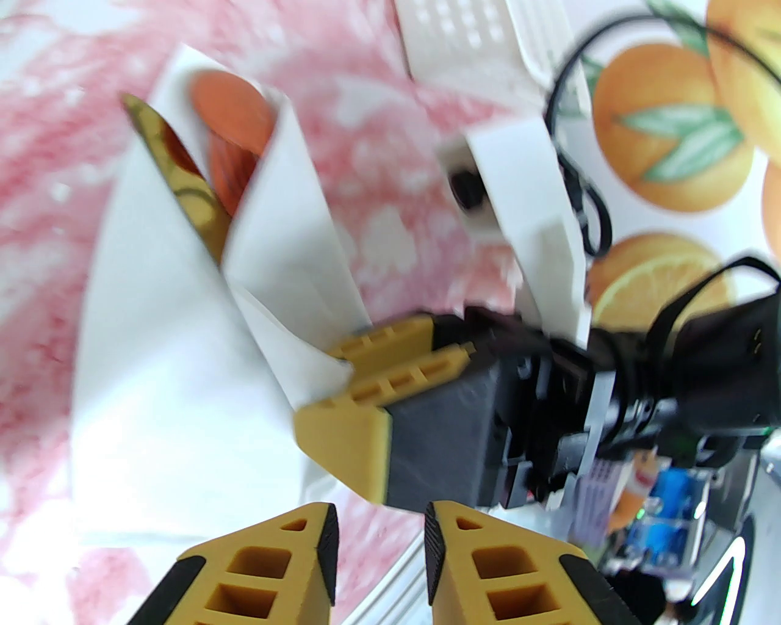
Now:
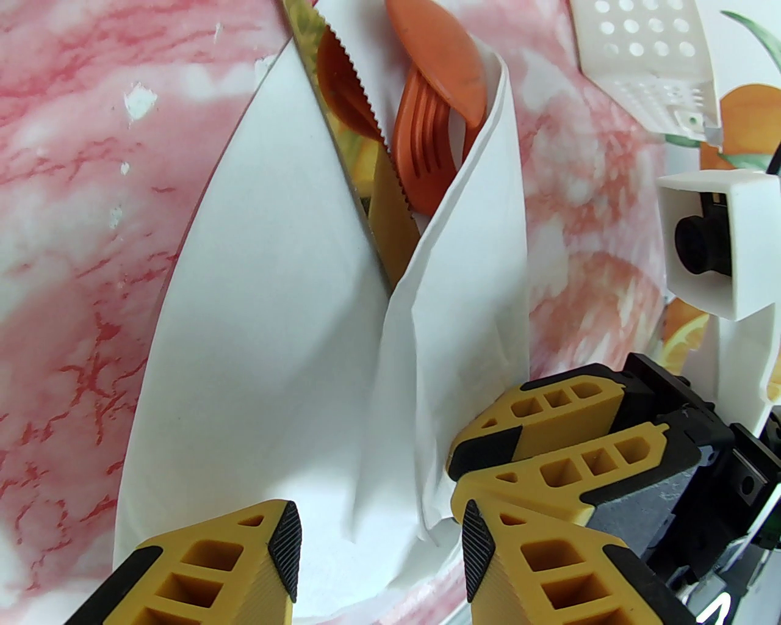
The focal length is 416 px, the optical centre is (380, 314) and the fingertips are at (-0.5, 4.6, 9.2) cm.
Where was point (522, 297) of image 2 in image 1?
[337, 263]
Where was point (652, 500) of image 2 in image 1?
[455, 407]
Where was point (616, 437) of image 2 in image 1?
[421, 360]
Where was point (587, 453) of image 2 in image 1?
[395, 376]
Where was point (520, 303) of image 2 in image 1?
[336, 268]
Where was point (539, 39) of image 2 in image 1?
[357, 64]
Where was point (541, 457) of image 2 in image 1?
[354, 384]
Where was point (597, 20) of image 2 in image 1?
[420, 29]
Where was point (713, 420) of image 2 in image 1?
[528, 338]
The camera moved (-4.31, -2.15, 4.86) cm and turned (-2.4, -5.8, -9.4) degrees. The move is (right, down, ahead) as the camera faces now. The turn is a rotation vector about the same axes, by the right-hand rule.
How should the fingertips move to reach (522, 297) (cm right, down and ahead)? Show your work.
Same point in image 1: (337, 263)
Lens distortion: small
Corrected for the turn = (337, 263) rotated by (2.4, 5.8, 9.4) degrees = (389, 243)
Parallax in x = 389 − 522 = -133 px
Pixels from centre = 389 − 380 = 9 px
Depth = (focal length × move right − pixels from centre × move ahead) ÷ parallax = (416 × (-4.31) − 9 × 4.86) ÷ (-133) = (-1792.96 − 43.74) ÷ (-133) = -1836.7 ÷ (-133) = 13.8 cm
Right of the camera ≈ 4.9 cm
Down from the camera ≈ -0.6 cm
Offset = (right, down, depth) − fingertips = (4.9, -0.6, 13.8) − (-0.5, 4.6, 9.2) = (5.4, -5.2, 4.6) cm
Is that point where the fingertips would close? no
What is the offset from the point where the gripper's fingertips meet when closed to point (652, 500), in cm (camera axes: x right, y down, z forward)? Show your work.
Same point in image 1: (455, 407)
Lens distortion: too large to triangulate
Estimated depth ≈ 8.1 cm
Right of the camera ≈ 7.1 cm
Down from the camera ≈ 4.9 cm
Offset = (right, down, depth) − fingertips = (7.1, 4.9, 8.1) − (-0.5, 4.6, 9.2) = (7.6, 0.3, -1.1) cm
Is that point where the fingertips would close? no
